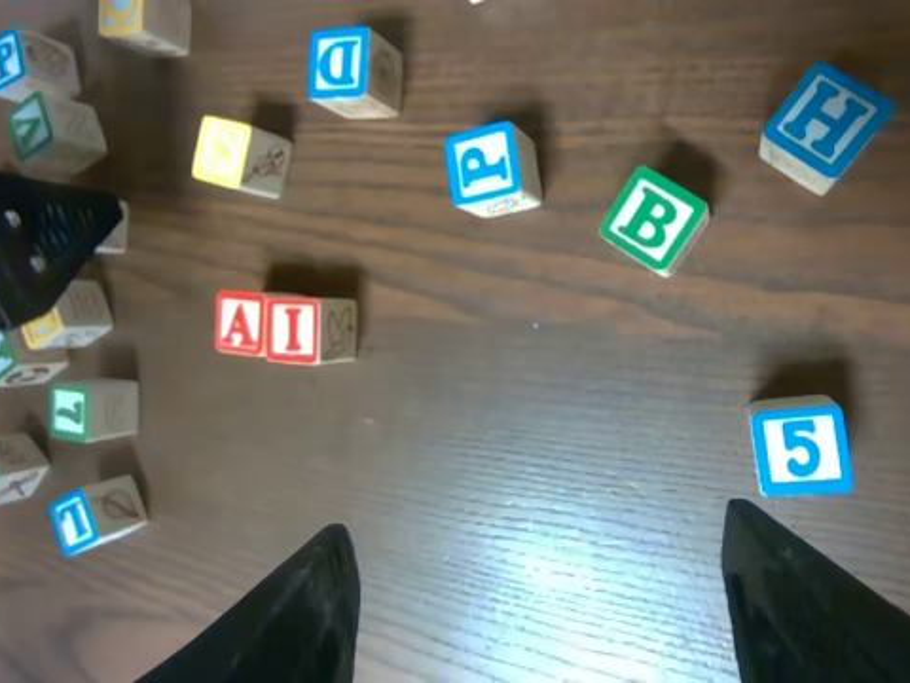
Horizontally, the cream fish block located at column 241, row 162 is offset from the gripper to the left.
The vertical component of the cube located at column 355, row 82's offset from the gripper axis, in the wrist image, is 6.2cm up.
In this image, the depth of the cream fish block located at column 241, row 162 is roughly 28.5cm.
To line the gripper up with the cube located at column 355, row 82, it needs to move 7.2cm to the left.
In the gripper's forward direction, the gap from the tips to the cube located at column 355, row 82 measures 21.3cm.
